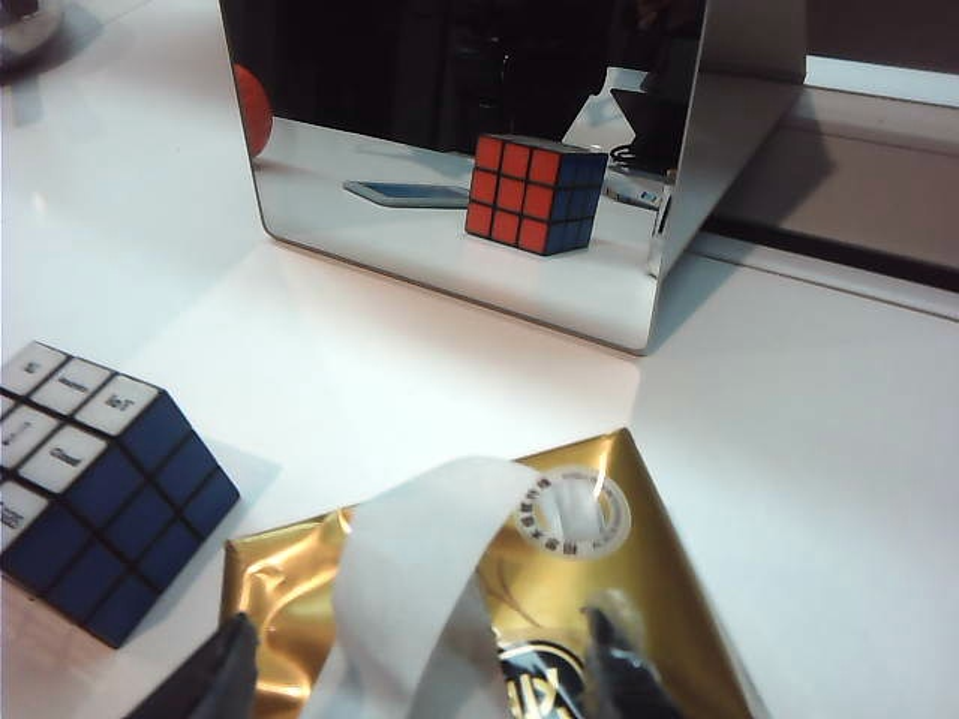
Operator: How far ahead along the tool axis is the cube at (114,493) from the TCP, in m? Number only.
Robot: 0.07
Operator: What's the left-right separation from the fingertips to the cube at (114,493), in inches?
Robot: left: 4
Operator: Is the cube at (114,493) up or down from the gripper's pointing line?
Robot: down
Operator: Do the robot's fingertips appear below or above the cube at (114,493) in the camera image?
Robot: below
